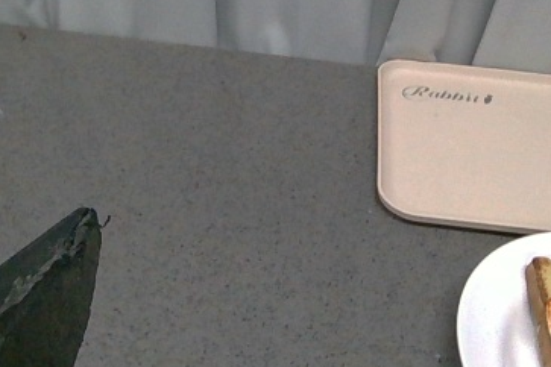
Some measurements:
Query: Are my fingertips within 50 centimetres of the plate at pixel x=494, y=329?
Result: Yes
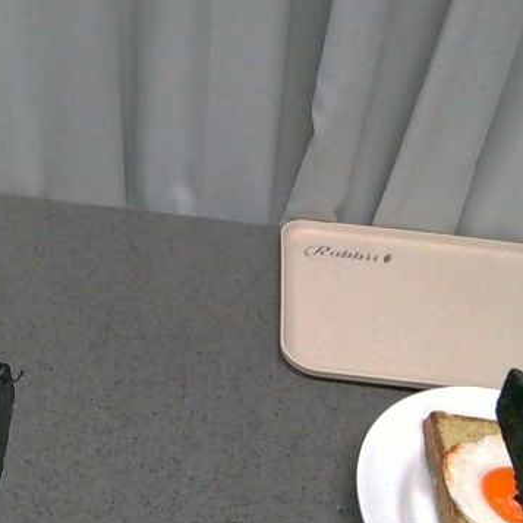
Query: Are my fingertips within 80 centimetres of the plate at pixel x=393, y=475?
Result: Yes
